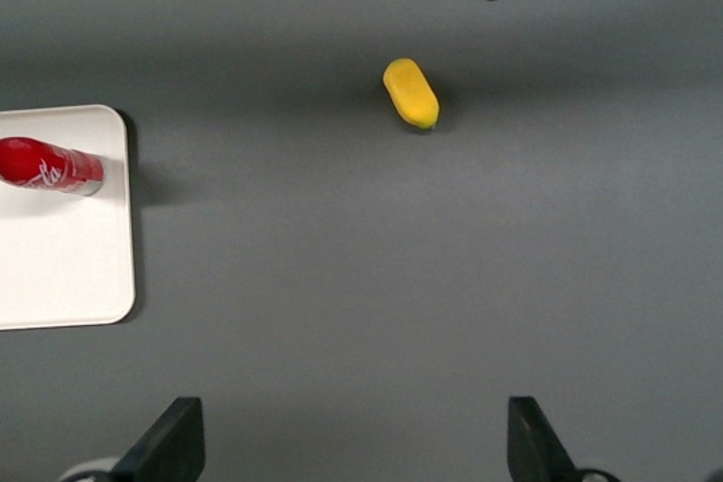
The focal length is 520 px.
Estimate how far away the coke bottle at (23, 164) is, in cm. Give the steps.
Real size ≈ 4.9 cm
Edges: (18, 186), (30, 139)
Size in the image = √((30 - 18)² + (186 - 139)²) = 49 px
Distance = focal length · real size / size in the image = 520 · 4.9 / 49 = 52.0 cm
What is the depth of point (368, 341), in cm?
62.7
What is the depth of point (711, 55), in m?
0.63
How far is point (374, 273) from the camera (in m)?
0.63
